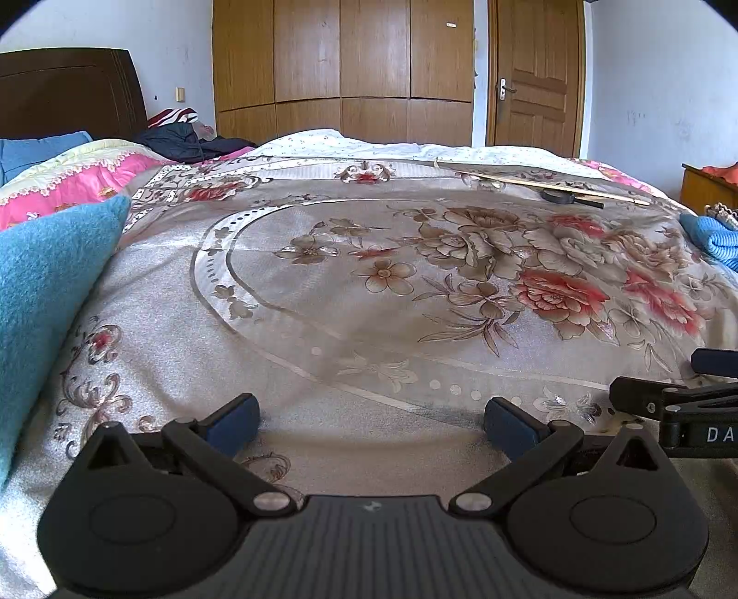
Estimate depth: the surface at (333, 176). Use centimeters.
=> 53.3 cm
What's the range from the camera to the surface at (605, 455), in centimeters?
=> 6.5 cm
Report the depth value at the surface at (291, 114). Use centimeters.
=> 170.8 cm
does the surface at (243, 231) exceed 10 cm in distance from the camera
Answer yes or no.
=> yes
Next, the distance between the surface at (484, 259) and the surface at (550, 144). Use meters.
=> 2.753 m
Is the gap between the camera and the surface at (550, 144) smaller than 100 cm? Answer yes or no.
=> no
